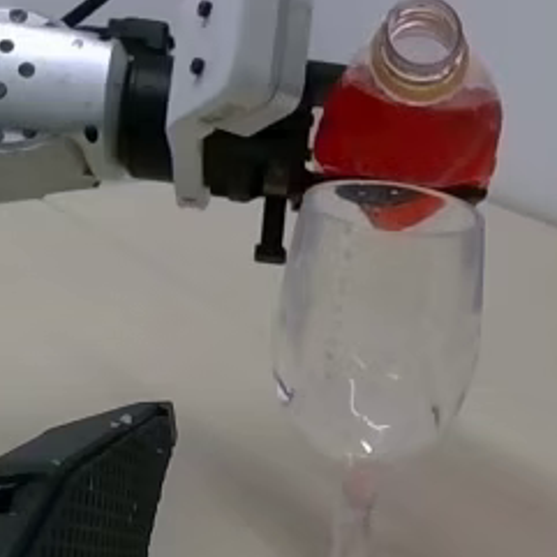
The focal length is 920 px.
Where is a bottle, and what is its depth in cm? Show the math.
Pixel: (410, 116)
Edge pixels: (341, 80), (499, 100)
Size in pixels = √((499 - 341)² + (100 - 80)²) = 159 px
Real size ≈ 5.6 cm
Distance from the camera = focal length × real size / size in pixels = 920 × 5.6 / 159 = 32.4 cm
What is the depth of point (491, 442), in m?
0.501
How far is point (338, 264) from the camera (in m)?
0.289
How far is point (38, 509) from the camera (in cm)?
7.2
